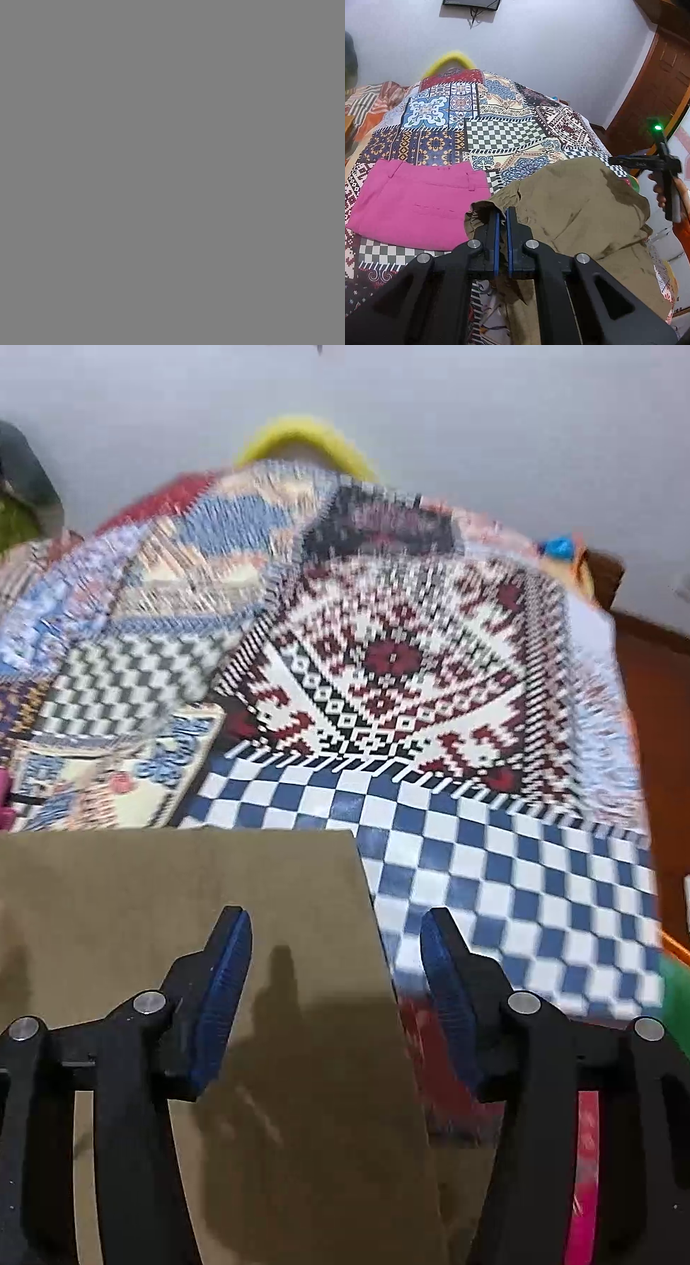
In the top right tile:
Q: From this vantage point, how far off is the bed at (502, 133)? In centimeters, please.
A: 42.4
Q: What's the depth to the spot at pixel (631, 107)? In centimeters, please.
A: 165.3
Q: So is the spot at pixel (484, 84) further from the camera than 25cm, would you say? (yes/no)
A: Yes
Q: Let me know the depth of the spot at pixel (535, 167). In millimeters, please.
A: 319
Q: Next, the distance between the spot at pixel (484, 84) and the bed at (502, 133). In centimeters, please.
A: 21.8
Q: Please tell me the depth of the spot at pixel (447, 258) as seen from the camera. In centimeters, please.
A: 6.3
